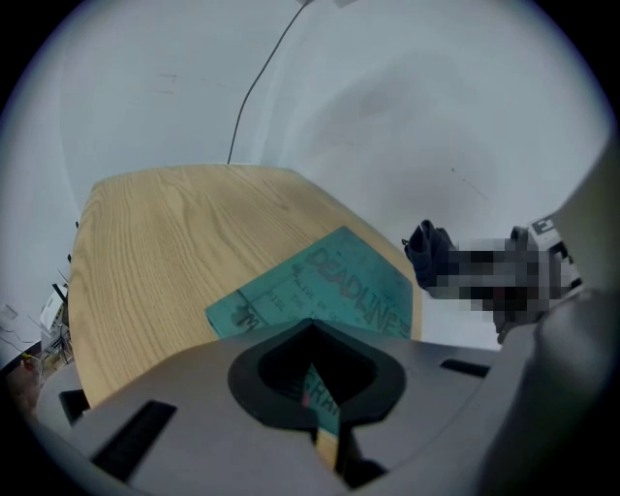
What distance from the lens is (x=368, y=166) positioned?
400 mm

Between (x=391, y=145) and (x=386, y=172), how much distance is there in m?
0.08

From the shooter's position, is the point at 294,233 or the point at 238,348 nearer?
the point at 238,348

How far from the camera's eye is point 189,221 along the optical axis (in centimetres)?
16.8

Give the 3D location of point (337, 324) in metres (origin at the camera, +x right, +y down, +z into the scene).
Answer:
(0.021, 0.057, 0.101)

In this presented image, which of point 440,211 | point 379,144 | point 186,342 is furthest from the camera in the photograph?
point 379,144

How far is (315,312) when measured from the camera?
0.389 ft

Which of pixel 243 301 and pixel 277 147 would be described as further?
pixel 277 147

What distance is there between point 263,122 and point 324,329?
2.215 ft

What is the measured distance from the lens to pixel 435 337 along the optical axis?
13.02 inches

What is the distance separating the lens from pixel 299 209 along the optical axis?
325 millimetres

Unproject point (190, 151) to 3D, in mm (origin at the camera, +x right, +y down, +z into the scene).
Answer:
(-398, -321, 352)

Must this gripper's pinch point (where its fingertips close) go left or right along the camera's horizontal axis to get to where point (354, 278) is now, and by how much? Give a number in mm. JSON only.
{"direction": "right", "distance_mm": 46}

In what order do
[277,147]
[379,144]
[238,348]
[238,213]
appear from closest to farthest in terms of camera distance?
[238,348], [238,213], [379,144], [277,147]

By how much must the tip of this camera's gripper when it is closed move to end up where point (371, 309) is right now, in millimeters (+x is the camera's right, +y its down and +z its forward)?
(60, 15, 38)

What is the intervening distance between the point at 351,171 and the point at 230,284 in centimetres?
47.1

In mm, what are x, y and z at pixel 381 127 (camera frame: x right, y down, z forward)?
(208, -353, 330)

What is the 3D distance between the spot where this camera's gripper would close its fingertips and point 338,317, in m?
0.03

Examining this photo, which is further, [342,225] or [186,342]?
[342,225]

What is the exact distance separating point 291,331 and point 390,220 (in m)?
0.45

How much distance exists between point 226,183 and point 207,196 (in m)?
0.07

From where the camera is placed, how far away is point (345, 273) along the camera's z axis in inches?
6.82

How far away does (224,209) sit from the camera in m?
0.22

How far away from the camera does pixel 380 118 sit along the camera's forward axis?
32.0cm

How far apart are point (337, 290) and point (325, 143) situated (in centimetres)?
51.5

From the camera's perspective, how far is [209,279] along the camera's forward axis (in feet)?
0.43

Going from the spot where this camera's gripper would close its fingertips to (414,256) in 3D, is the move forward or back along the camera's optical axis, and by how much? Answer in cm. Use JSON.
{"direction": "forward", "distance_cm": 3.1}
